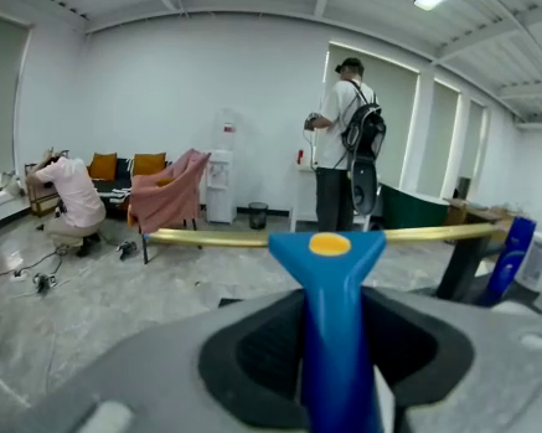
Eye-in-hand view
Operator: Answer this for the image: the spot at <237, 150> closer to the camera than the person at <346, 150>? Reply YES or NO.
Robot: NO
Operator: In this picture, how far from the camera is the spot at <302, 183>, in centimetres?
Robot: Approx. 201 cm
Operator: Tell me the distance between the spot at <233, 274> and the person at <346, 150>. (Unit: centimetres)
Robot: Approx. 131 cm
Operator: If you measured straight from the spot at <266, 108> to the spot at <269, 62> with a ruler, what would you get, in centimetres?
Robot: Approx. 61 cm
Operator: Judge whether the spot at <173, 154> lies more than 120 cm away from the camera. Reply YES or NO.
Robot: YES
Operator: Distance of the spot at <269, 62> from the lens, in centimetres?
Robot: Approx. 197 cm
